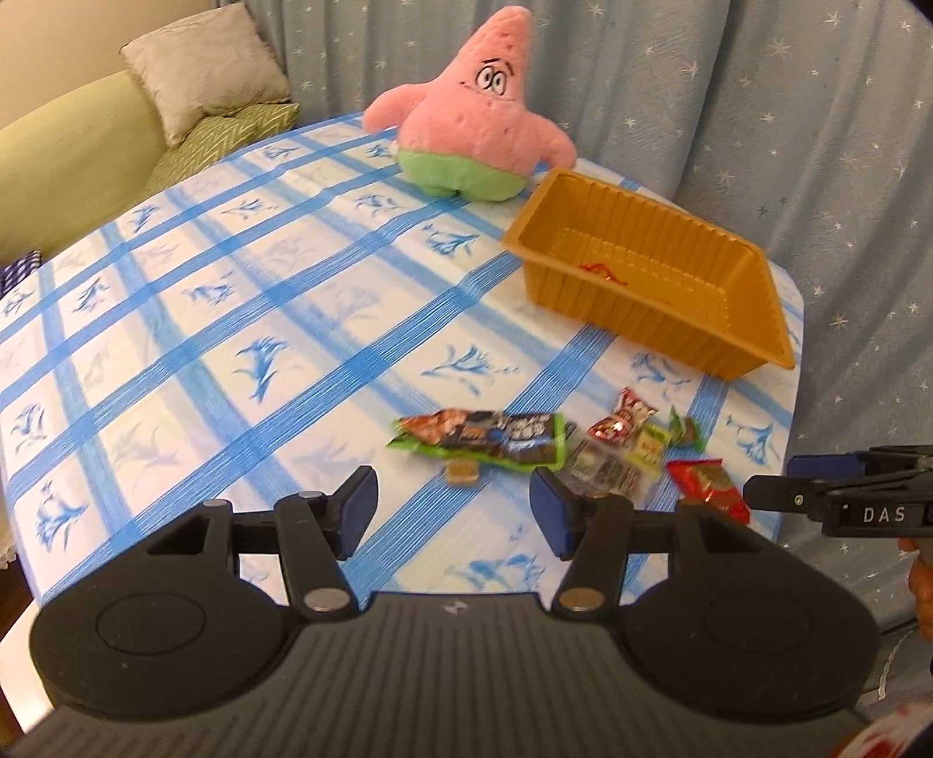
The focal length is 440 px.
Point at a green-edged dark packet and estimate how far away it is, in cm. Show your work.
Pixel: (513, 441)
Opposite edges: (397, 435), (565, 444)
Span in the image = sqrt((565 - 397)^2 + (444 - 435)^2) = 168 px
True span ≈ 10.6 cm
Depth = focal length * true span / span in the image = 440 * 10.6 / 168 = 27.8 cm
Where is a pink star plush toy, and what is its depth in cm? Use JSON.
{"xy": [471, 137], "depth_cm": 41.2}
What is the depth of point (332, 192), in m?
0.492
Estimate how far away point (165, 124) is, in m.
0.866
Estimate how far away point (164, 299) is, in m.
0.360
